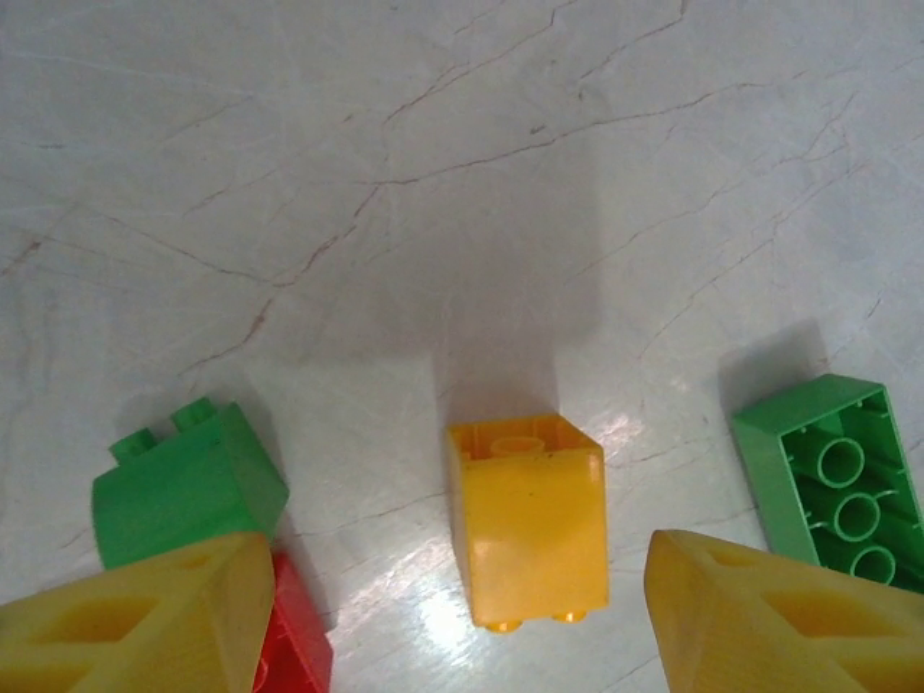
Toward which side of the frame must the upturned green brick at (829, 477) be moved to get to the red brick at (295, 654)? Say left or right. Left.
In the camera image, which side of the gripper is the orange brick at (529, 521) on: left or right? Right.
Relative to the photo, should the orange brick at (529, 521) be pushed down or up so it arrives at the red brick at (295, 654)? Down.
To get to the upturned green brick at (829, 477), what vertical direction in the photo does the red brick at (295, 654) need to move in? Up.
